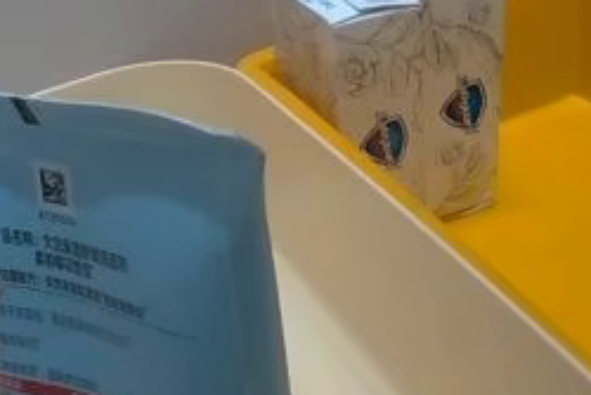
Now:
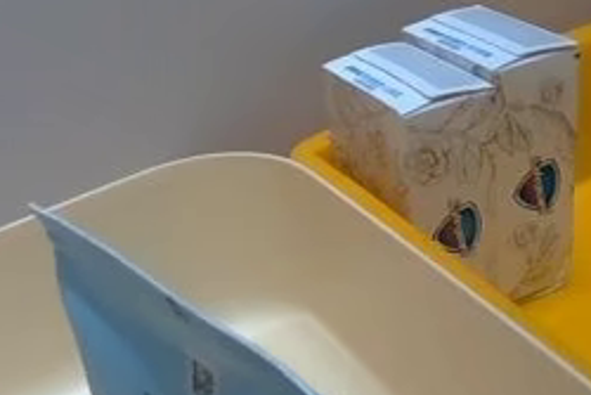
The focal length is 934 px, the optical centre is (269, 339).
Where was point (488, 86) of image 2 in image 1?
[416, 2]
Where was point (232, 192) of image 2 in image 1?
[178, 100]
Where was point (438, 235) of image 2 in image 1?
[365, 145]
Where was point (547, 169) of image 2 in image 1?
[473, 89]
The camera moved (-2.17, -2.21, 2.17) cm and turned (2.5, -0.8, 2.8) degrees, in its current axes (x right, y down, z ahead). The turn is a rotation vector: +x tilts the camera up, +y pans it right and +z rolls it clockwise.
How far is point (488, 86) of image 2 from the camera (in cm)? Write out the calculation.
In image 1: (416, 2)
Lens distortion: small
Without the rotation = (416, 2) rotated by (-2.5, 0.8, -2.8) degrees = (412, 40)
Disparity in x = 412 - 488 = -76 px
Pixels from centre = 412 - 269 = 143 px
Depth = (focal length · move right - pixels from centre · move ahead) / disparity = (934 · (-2.17) - 143 · 2.17) / (-76) = (-2026.78 - 310.31) / (-76) = -2337.09 / (-76) = 30.8 cm
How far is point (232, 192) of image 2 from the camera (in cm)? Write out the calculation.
In image 1: (178, 100)
Lens distortion: small
Without the rotation = (178, 100) rotated by (-2.5, 0.8, -2.8) degrees = (182, 148)
Disparity in x = 182 - 232 = -50 px
Pixels from centre = 182 - 269 = -87 px
Depth = (focal length · move right - pixels from centre · move ahead) / disparity = (934 · (-2.17) - (-87) · 2.17) / (-50) = (-2026.78 - (-188.79)) / (-50) = -1837.99 / (-50) = 36.8 cm
